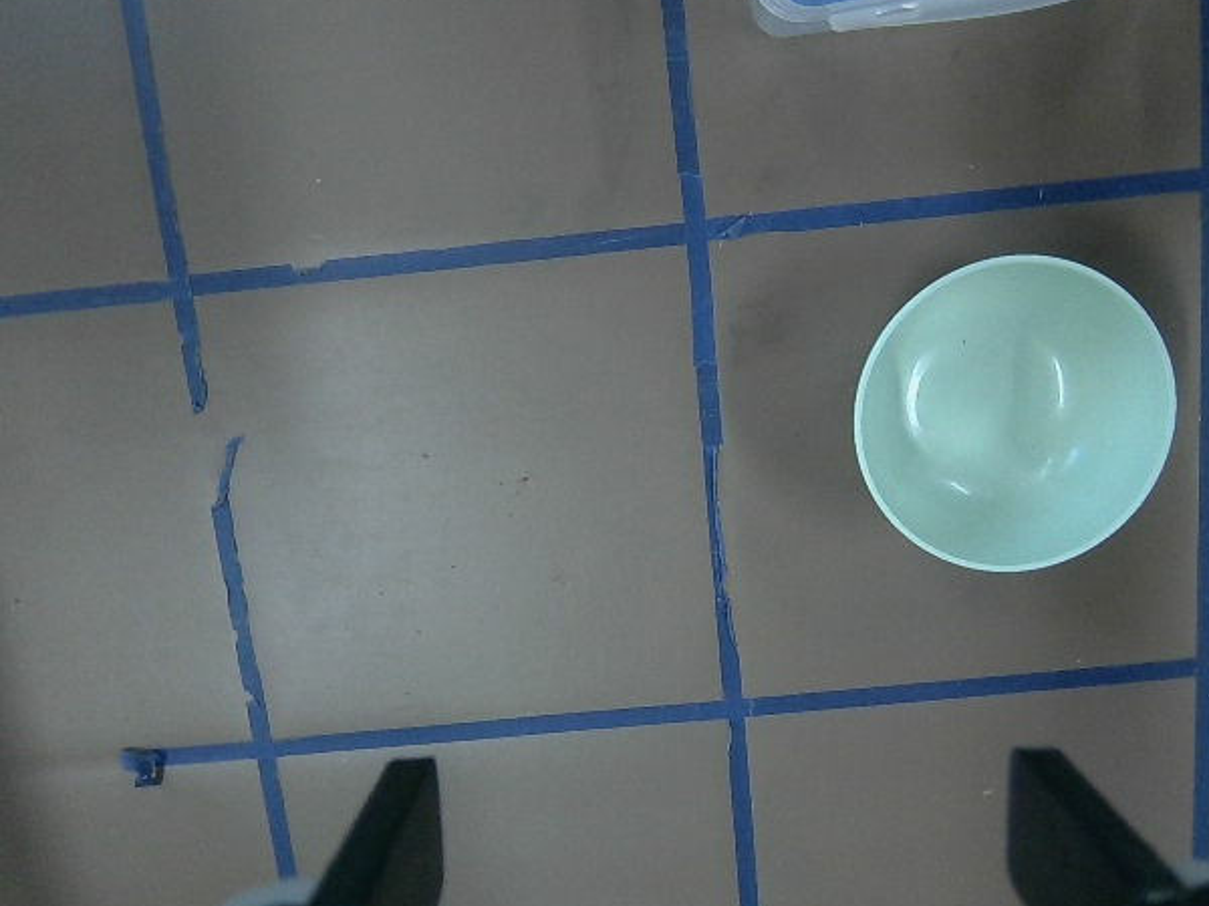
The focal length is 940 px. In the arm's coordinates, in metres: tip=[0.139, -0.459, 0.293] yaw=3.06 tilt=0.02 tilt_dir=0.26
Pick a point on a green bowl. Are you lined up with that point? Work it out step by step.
Green bowl: at (1018, 397)
Spot straight below the gripper: (686, 482)
Gap right in the picture ~ 0.157 m
Gap up in the picture ~ 0.040 m
Picture right, in the arm's axes = (cos(yaw), sin(yaw)) = (cos(3.06), sin(3.06)) = (-0.997, 0.082)
Picture up, in the arm's axes = (-sin(yaw), cos(yaw)) = (-0.082, -0.997)
Move = gap right * picture right + gap up * picture up = 0.157 * (-0.997, 0.082) + 0.040 * (-0.082, -0.997) = (-0.160, -0.027) m
Target = tip + move = (0.139, -0.459) + (-0.160, -0.027) = (-0.021, -0.486) m
Distance to move = sqrt((-0.160)**2 + (-0.027)**2) = 0.162 m
Lined up (within 0.02 m)? 0.162 >= 0.02, so no
